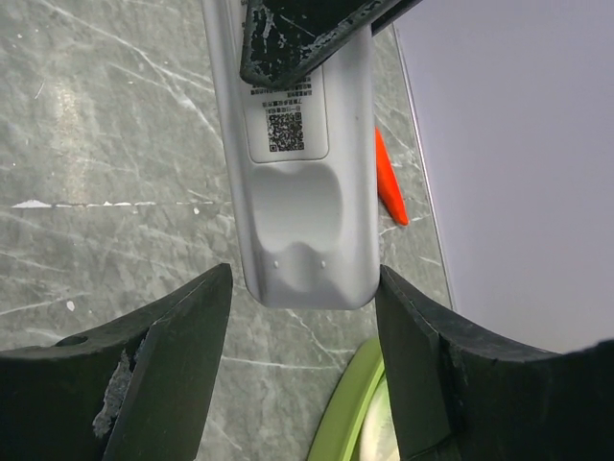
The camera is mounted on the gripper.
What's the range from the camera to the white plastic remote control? 11.1 centimeters
